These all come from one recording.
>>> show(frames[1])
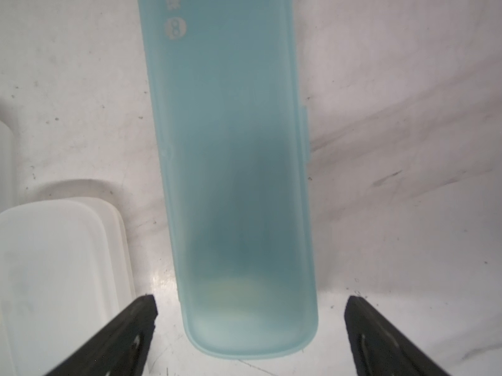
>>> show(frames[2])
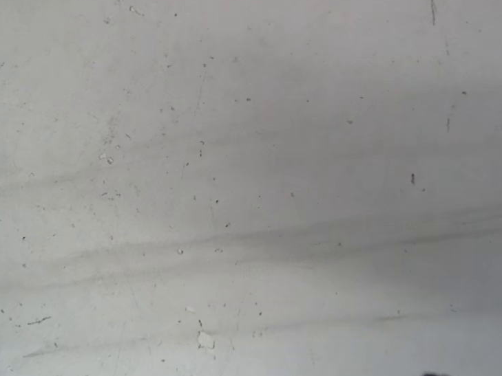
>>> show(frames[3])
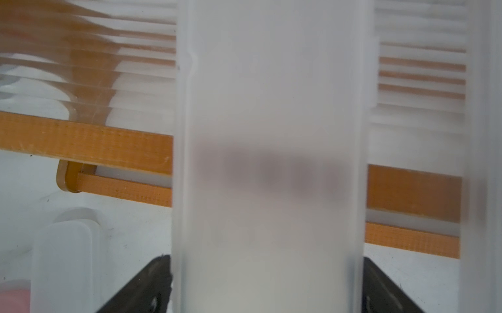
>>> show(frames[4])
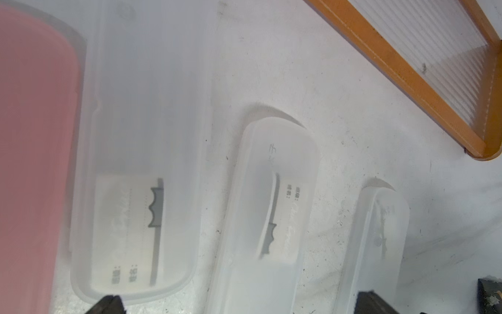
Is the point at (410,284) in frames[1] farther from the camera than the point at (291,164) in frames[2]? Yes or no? no
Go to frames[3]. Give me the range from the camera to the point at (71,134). approximately 0.119 m
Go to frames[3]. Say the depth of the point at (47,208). approximately 0.294 m
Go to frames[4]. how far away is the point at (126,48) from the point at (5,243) approximately 0.120 m
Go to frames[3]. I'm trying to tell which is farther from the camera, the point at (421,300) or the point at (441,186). the point at (421,300)
